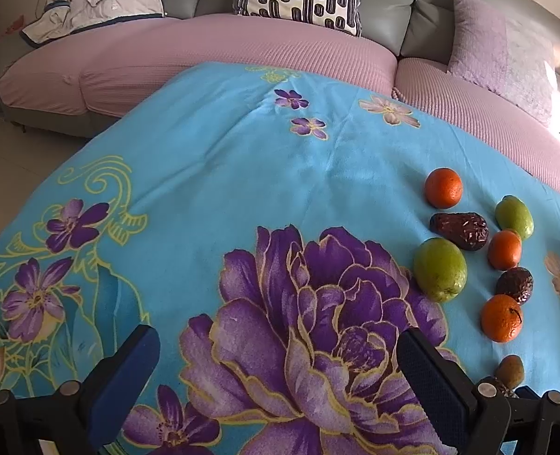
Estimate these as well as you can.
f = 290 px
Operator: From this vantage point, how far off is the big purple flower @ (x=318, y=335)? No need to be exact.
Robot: 15 cm
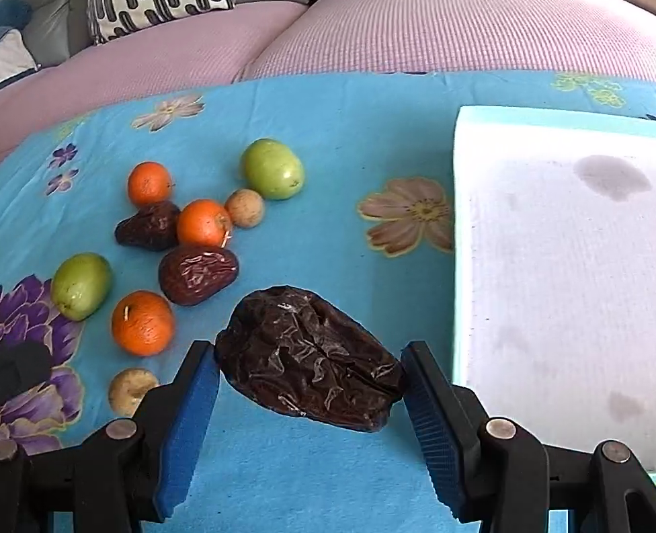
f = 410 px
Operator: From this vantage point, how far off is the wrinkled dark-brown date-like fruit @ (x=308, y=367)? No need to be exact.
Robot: 11 cm
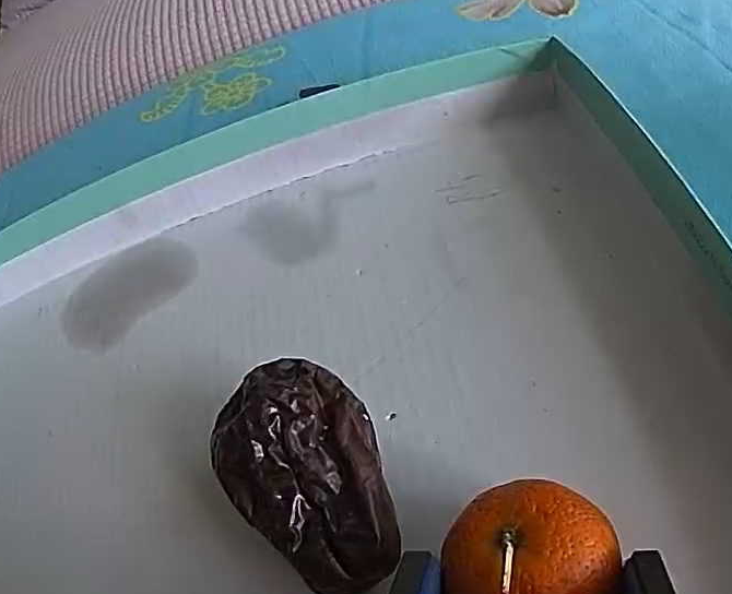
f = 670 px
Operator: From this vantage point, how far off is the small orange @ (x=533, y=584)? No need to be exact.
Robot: 10 cm
